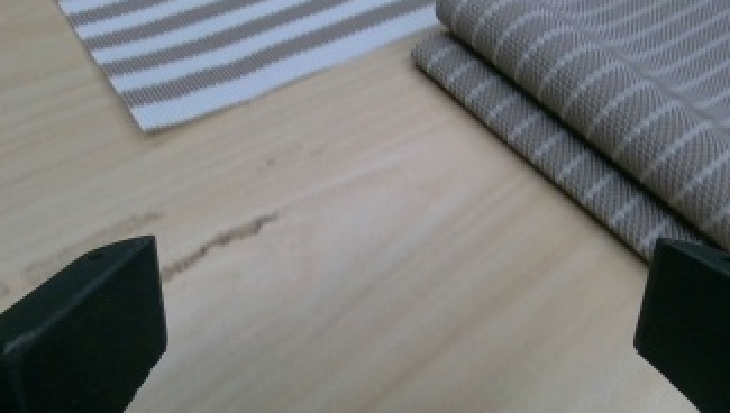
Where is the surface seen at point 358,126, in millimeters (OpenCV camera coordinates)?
(-3, -34, 208)

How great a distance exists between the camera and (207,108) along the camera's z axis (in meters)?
0.205

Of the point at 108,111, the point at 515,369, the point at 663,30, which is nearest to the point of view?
the point at 515,369

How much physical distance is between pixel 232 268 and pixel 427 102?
0.114 meters

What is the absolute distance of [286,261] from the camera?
170 millimetres

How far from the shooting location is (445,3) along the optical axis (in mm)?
216

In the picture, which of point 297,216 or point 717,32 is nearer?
point 297,216

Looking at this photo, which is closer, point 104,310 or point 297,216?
point 104,310

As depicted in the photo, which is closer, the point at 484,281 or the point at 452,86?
the point at 484,281

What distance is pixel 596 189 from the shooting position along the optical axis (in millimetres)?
190

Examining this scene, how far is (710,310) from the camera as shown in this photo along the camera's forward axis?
0.243 feet

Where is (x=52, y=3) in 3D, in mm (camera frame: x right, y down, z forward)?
(-153, -100, 235)

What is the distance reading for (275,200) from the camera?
18.3cm

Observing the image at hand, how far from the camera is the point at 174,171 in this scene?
0.609 feet

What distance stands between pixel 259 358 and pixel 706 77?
0.248m

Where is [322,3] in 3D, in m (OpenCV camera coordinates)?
(-0.022, -0.105, 0.254)

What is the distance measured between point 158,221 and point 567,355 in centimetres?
14.9

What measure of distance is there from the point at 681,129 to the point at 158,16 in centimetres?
23.0

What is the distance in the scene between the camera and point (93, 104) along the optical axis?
201 mm

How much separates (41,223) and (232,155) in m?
0.071

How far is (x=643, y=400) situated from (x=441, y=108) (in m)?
0.135

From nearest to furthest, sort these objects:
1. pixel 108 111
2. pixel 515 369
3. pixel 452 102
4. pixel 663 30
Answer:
pixel 515 369
pixel 108 111
pixel 452 102
pixel 663 30

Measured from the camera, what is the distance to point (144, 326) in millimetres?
77
